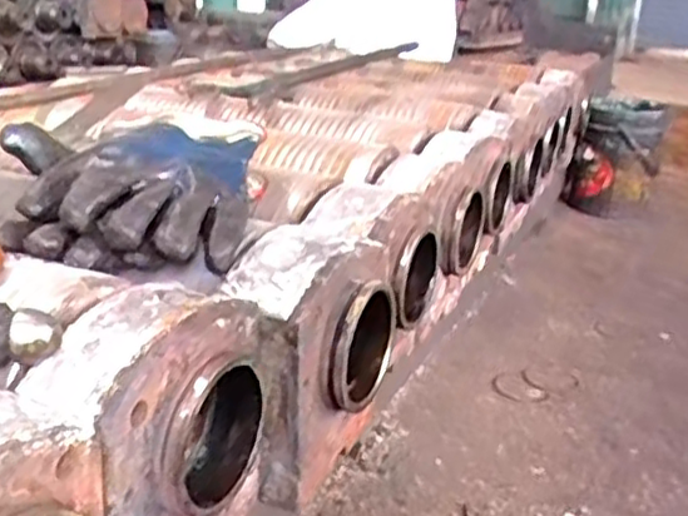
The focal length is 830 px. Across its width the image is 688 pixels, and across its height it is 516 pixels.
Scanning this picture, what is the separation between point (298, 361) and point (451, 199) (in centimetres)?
37.9

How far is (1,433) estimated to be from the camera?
1.243ft

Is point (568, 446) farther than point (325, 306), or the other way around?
point (568, 446)

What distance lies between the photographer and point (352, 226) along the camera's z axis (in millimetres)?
716

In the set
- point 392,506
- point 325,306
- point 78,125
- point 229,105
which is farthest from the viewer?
point 392,506

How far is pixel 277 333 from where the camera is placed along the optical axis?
0.57 m

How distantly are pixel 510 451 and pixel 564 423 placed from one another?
9.37 inches

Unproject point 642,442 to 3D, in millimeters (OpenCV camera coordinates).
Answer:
(596, 370, 1674)

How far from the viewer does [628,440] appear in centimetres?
166.8

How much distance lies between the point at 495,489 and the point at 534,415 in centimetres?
35.2

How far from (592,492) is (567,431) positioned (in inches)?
9.52

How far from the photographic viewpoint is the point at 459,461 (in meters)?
1.50

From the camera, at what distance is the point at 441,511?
1349 millimetres

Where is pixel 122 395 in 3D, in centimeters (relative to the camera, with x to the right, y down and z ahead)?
(-11.9, 7.3, 44.4)

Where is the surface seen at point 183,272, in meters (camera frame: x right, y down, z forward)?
(-0.118, 0.011, 0.609)

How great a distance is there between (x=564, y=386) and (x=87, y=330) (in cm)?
158.6

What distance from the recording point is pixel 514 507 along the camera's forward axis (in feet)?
4.53

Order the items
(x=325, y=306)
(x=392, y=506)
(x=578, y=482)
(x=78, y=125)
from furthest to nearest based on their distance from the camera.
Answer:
(x=578, y=482) → (x=392, y=506) → (x=78, y=125) → (x=325, y=306)

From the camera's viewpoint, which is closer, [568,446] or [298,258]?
[298,258]

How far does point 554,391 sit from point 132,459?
60.76 inches

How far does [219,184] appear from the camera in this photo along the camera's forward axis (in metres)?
0.66

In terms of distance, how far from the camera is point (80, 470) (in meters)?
0.42
